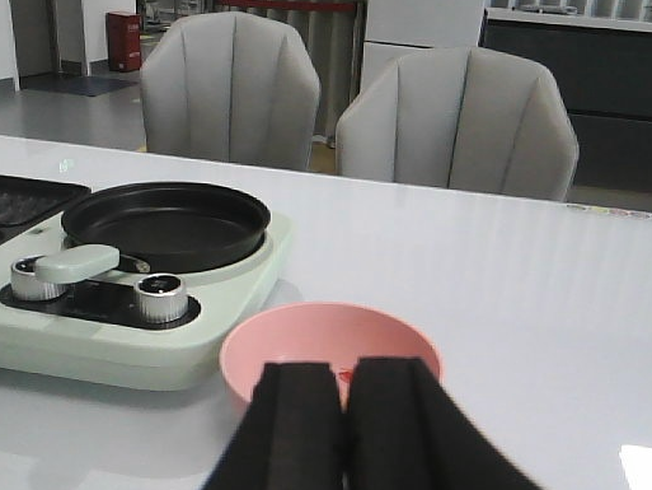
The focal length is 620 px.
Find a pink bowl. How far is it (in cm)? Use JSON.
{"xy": [331, 332], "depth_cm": 42.6}
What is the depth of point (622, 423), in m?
0.426
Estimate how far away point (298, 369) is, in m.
0.108
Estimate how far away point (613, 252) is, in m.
0.713
